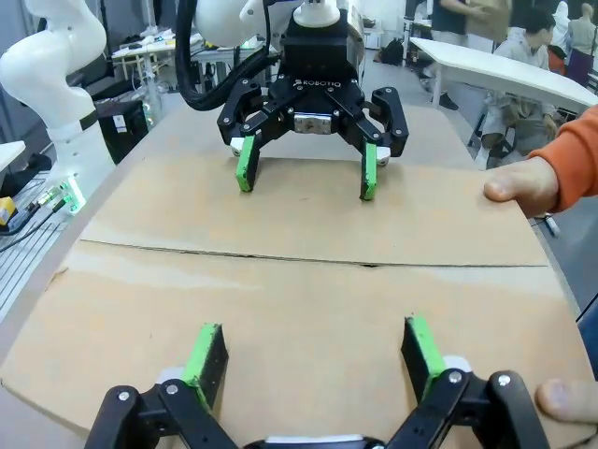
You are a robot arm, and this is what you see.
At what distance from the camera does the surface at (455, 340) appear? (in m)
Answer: about 0.143 m
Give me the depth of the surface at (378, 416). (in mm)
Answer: about 118 mm
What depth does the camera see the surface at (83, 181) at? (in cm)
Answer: about 59.0 cm
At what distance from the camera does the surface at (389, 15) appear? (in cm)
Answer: about 401.4 cm
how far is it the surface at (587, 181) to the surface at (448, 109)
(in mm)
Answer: about 3027 mm
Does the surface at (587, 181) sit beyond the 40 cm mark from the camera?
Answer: no
